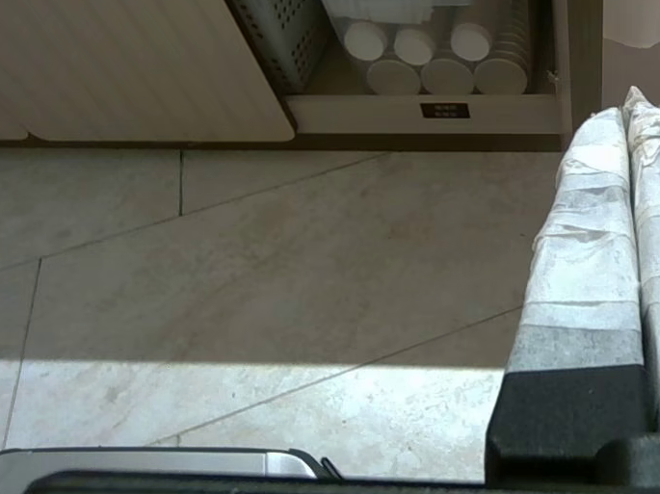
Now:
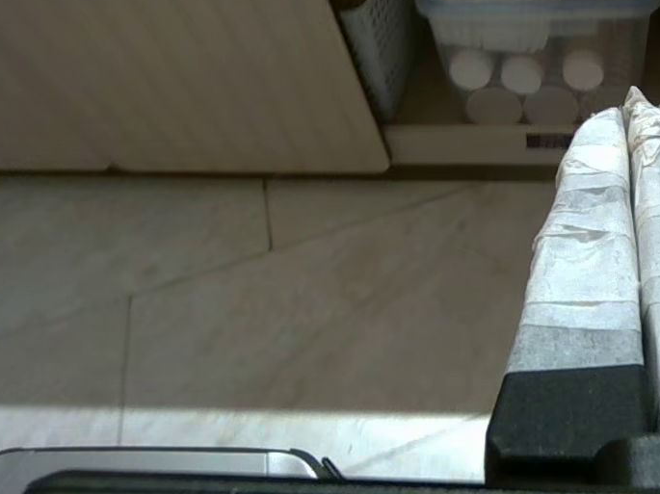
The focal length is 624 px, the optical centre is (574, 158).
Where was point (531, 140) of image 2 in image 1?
[426, 109]
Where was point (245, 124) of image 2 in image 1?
[150, 93]
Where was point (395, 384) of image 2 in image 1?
[283, 336]
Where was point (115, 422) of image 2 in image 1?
[13, 373]
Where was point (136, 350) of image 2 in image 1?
[42, 306]
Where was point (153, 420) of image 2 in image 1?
[51, 370]
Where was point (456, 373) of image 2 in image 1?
[341, 326]
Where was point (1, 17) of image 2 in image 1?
out of view
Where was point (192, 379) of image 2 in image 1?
[92, 333]
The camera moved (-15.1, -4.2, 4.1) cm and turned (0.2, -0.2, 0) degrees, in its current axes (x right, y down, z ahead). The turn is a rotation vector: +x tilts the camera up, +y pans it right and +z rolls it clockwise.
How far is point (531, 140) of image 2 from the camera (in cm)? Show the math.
In image 1: (426, 109)
Lens distortion: small
Corrected for the turn = (426, 109) rotated by (-0.2, 0.2, 0) degrees = (428, 111)
Shift in x = 428 - 531 = -103 px
Pixels from centre = 428 - 574 = -146 px
Depth = (focal length × move right - pixels from centre × move ahead) / shift = (624 × (-15.1) - (-146) × 4.1) / (-103) = (-9422.4 - (-598.6)) / (-103) = -8823.8 / (-103) = 85.7 cm
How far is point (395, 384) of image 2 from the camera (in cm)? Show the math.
In image 1: (283, 336)
Lens distortion: small
Corrected for the turn = (283, 336) rotated by (-0.2, 0.2, 0) degrees = (285, 338)
Shift in x = 285 - 395 = -110 px
Pixels from centre = 285 - 574 = -289 px
Depth = (focal length × move right - pixels from centre × move ahead) / shift = (624 × (-15.1) - (-289) × 4.1) / (-110) = (-9422.4 - (-1184.9)) / (-110) = -8237.5 / (-110) = 74.9 cm
